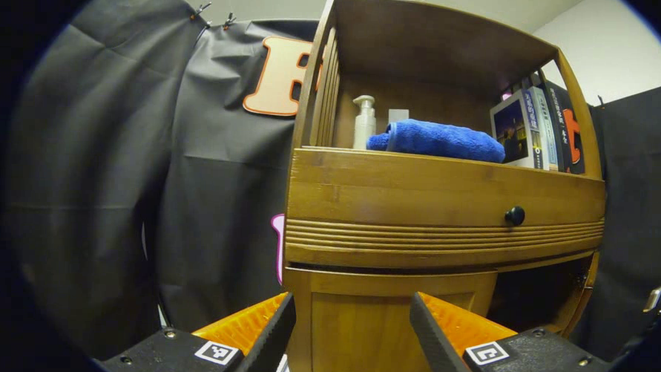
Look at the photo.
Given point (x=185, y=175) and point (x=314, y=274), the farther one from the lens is point (x=185, y=175).
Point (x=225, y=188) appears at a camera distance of 54.5 centimetres.
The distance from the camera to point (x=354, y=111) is 66.0 centimetres.
